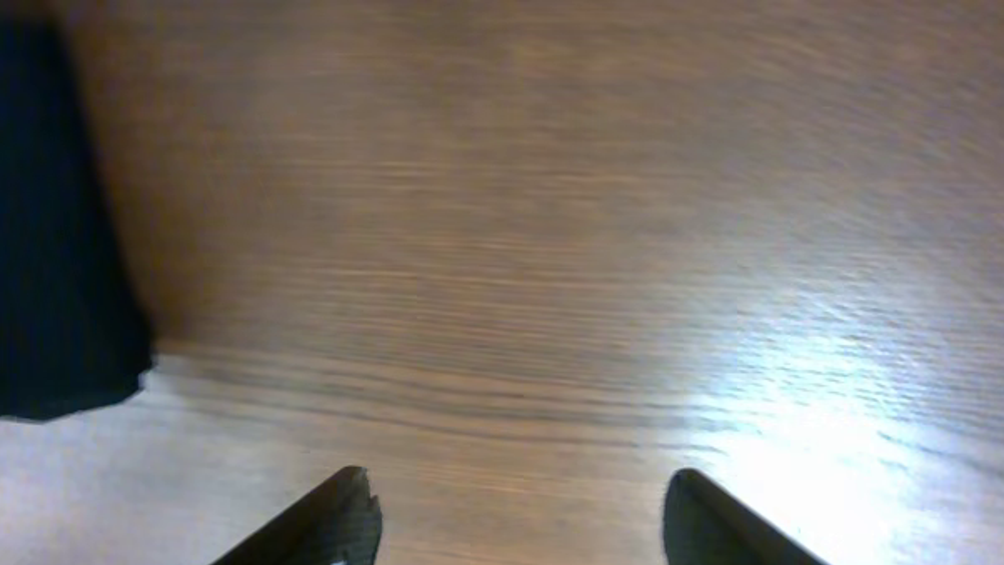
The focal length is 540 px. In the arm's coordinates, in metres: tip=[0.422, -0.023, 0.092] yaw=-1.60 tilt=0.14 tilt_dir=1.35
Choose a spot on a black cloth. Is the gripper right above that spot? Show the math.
Black cloth: at (69, 327)
Spot straight below the gripper: (560, 286)
Offset right in the image ≈ -0.176 m
Offset up in the image ≈ -0.018 m
Image right, in the arm's axes = (cos(yaw), sin(yaw)) = (cos(-1.60), sin(-1.60)) = (-0.029, -1.000)
Image up, in the arm's axes = (-sin(yaw), cos(yaw)) = (1.000, -0.029)
Move = offset right × image right + offset up × image up = -0.176 × (-0.029, -1.000) + (-0.018) × (1.000, -0.029) = (-0.013, 0.177) m
Target = tip + move = (0.422, -0.023) + (-0.013, 0.177) = (0.409, 0.154) m
Length of the move = √((-0.013)² + 0.177²) = 0.177 m
Lined up (within 0.02 m)? 0.177 ≥ 0.02, so no
